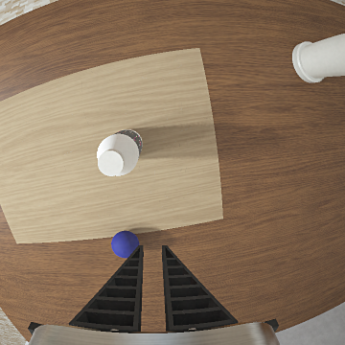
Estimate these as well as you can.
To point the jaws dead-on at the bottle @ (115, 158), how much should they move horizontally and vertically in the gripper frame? 0.041 meters to the left, then 0.053 meters up
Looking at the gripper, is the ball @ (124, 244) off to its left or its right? left
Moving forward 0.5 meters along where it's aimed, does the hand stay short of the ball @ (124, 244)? no
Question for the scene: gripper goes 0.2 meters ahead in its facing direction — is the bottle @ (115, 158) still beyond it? no
